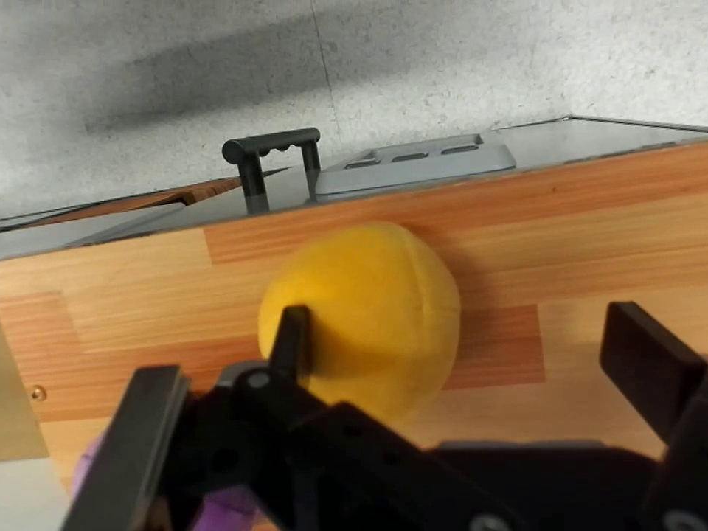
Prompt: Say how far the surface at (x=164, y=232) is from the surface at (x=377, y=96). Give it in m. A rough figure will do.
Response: 0.60 meters

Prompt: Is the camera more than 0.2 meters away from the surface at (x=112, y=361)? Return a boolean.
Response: true

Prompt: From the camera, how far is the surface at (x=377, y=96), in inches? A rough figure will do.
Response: 30 inches

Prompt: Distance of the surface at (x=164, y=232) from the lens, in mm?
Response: 216 millimeters

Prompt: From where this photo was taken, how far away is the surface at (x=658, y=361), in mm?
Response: 132 millimeters

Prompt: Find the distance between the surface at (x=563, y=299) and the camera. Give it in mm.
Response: 188 millimeters

